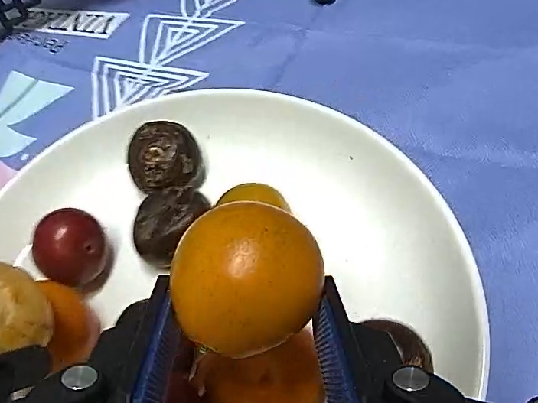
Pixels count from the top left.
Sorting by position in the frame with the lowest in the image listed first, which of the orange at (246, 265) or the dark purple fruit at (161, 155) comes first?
the orange
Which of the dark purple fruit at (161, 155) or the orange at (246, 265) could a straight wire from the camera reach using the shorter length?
the orange
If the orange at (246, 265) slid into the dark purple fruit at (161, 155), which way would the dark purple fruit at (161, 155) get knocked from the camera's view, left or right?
left
